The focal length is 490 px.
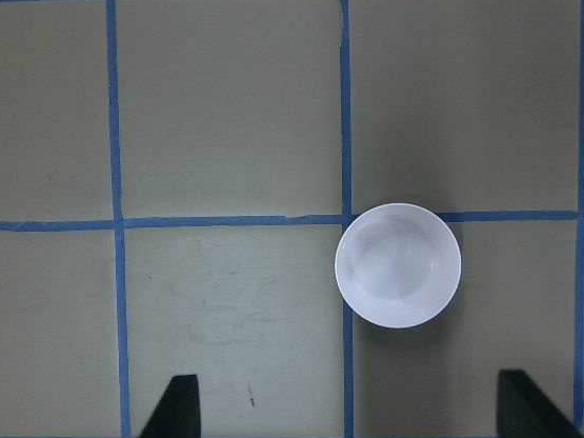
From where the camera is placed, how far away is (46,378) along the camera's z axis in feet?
1.75

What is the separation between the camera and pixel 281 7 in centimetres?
49.1

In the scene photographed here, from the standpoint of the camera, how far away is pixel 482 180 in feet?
1.61

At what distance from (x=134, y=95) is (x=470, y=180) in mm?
356

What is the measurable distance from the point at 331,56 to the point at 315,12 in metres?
0.05

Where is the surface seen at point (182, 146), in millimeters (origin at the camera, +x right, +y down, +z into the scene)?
(-113, -75, 506)

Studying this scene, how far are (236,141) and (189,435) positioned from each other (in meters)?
0.39

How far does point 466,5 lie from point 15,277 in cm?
54.5

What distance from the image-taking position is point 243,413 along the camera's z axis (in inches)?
20.53

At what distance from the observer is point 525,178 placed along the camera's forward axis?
1.600 feet

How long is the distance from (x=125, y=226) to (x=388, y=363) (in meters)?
0.31

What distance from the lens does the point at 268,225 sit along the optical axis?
0.51 m

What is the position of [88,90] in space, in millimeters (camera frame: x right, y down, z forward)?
(-210, -133, 508)

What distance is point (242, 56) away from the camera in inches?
19.54

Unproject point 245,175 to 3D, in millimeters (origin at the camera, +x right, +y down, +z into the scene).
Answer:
(-48, -45, 504)

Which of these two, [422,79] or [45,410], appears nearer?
[422,79]

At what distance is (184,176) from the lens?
0.51 meters

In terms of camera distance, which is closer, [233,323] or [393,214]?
[393,214]

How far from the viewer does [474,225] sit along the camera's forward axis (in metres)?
0.49

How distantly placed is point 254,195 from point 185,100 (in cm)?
12.0
